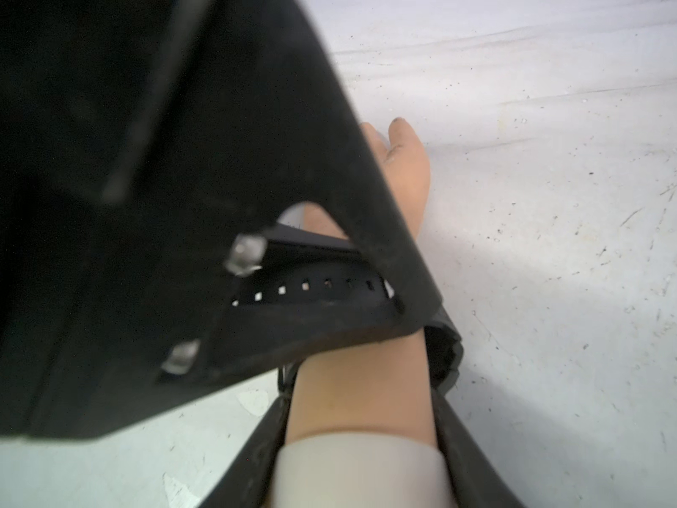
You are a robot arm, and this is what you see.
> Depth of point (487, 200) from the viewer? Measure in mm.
186 mm.
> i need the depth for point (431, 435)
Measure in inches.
2.9 in.
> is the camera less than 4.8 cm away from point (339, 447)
No.
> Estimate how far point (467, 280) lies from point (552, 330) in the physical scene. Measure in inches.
1.8 in.
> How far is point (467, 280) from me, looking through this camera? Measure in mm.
159 mm.
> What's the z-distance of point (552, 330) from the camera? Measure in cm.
13.7 cm.
